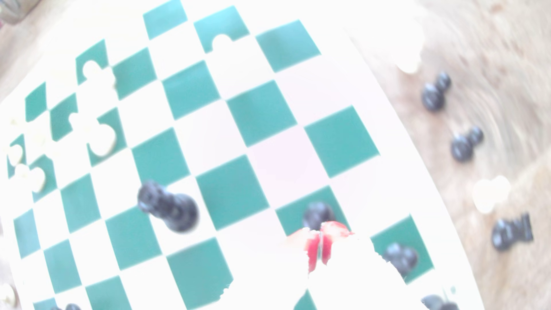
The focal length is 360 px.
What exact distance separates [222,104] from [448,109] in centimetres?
15.2

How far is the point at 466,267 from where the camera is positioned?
0.186 m

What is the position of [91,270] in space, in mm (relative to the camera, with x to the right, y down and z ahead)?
(-136, 75, 197)

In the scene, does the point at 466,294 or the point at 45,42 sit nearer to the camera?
the point at 466,294

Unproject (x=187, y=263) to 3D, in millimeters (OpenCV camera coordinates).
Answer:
(-61, 61, 197)

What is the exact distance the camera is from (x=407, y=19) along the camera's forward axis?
0.771 ft

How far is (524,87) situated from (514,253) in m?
0.135

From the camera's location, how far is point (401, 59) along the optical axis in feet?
0.742

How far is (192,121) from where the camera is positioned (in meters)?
0.223

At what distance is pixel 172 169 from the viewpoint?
21.5 centimetres

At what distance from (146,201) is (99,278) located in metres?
0.092

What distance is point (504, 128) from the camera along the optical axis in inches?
8.35

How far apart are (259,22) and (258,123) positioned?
79 mm

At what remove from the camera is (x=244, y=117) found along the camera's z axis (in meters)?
0.221

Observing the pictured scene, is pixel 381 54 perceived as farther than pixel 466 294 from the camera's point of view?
Yes

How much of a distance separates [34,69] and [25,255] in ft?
0.605

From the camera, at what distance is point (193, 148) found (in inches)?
8.58

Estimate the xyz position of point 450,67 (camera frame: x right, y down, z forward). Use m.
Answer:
(0.117, -0.069, 0.225)

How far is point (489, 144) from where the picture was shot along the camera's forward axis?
0.209 meters

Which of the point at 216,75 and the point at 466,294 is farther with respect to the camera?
the point at 216,75

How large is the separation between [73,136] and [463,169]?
283 mm
